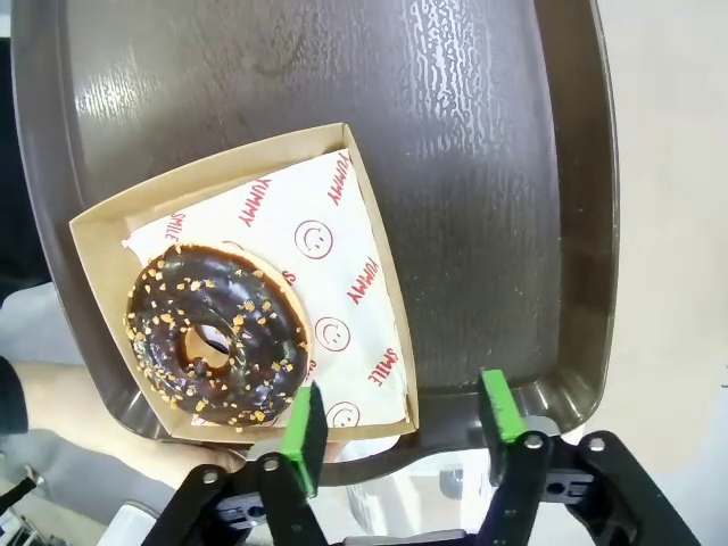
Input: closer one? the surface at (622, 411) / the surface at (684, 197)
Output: the surface at (684, 197)
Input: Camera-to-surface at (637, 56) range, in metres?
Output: 0.297 meters
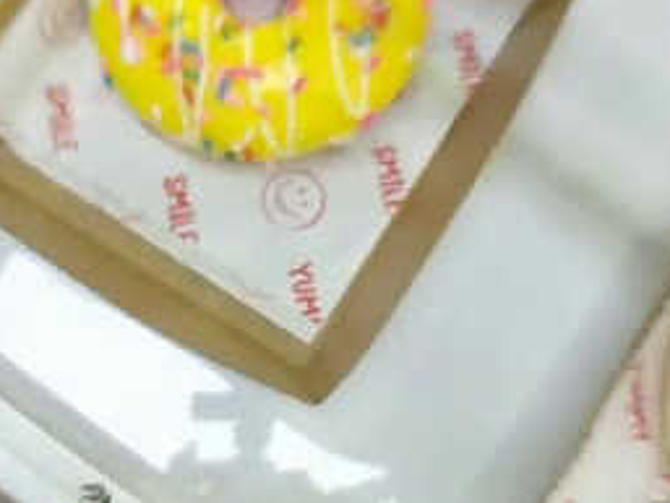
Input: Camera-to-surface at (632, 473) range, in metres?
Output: 0.240 meters
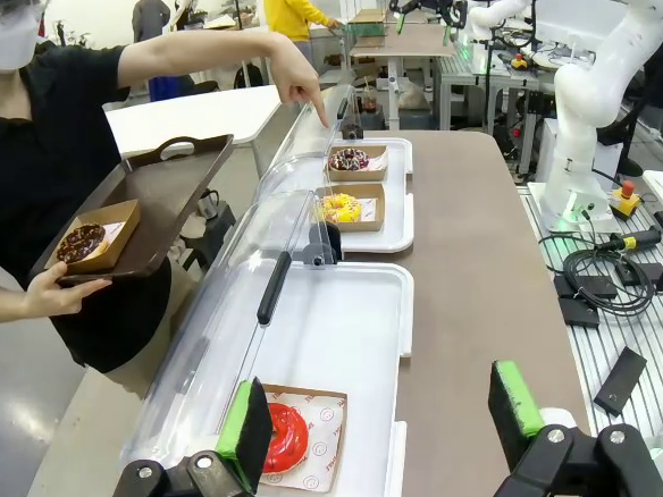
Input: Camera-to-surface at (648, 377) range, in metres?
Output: 0.592 meters
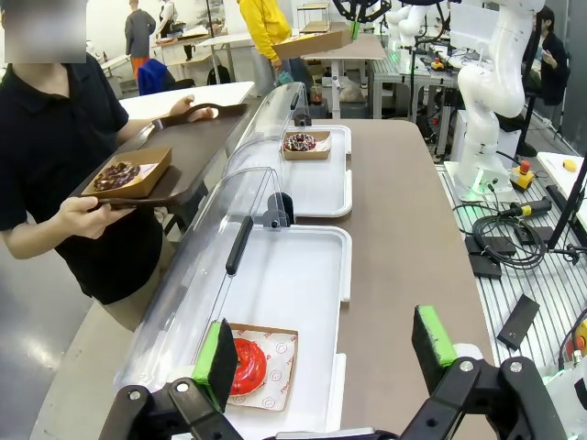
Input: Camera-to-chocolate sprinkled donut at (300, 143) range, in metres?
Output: 0.925 meters
